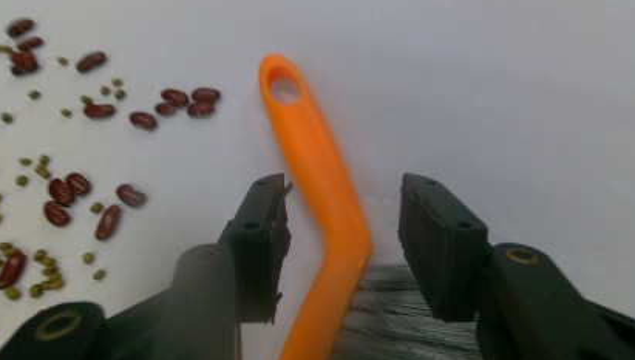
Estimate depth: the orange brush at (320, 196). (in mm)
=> About 145 mm.
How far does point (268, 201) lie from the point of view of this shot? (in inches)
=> About 3.3 in.
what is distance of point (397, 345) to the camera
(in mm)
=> About 128 mm.
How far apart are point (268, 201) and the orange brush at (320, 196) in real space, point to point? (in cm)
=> About 6.1 cm.
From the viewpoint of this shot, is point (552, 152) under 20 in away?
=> Yes.
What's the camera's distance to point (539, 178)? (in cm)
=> About 15.1 cm.
